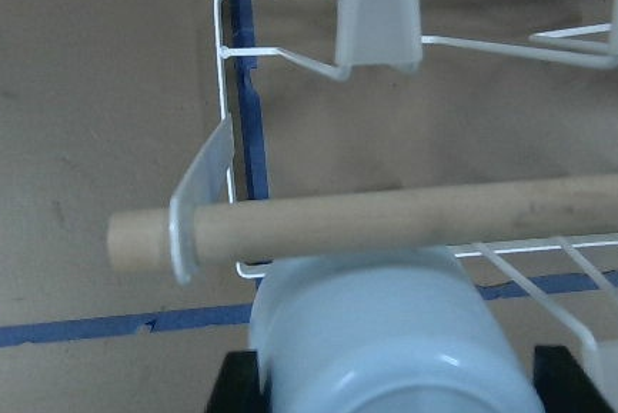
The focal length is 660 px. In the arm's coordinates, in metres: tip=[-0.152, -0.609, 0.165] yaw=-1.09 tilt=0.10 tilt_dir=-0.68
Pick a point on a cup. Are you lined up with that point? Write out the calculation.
Cup: pixel (386, 370)
Where the gripper would land: (394, 379)
Offset right in the image ≈ -0.005 m
Offset up in the image ≈ 0.014 m
Image right, in the arm's axes = (cos(yaw), sin(yaw)) = (cos(-1.09), sin(-1.09)) = (0.462, -0.887)
Image up, in the arm's axes = (-sin(yaw), cos(yaw)) = (0.887, 0.462)
Move = offset right × image right + offset up × image up = -0.005 × (0.462, -0.887) + 0.014 × (0.887, 0.462) = (0.010, 0.011) m
New position = tip + move = (-0.152, -0.609) + (0.010, 0.011) = (-0.142, -0.598) m
Distance to move = √(0.010² + 0.011²) = 0.015 m
Lined up (within 0.02 m)? 0.015 < 0.02, so yes
